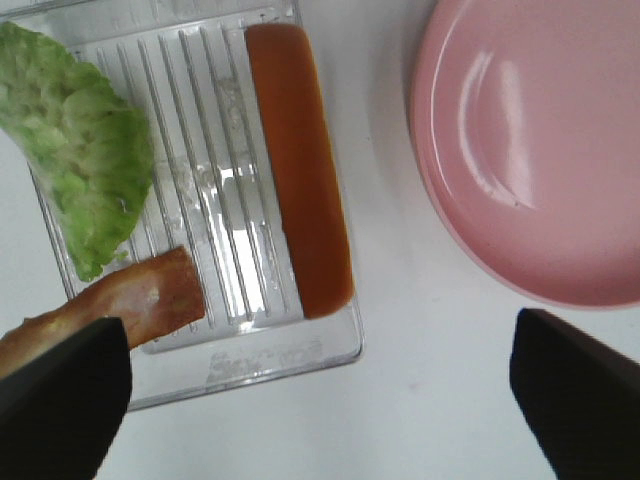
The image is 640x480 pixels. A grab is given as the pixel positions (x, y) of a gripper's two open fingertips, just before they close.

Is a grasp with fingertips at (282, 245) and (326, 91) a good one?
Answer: No

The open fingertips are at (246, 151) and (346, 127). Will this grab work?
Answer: Yes

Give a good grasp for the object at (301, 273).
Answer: [[244, 182], [361, 159]]

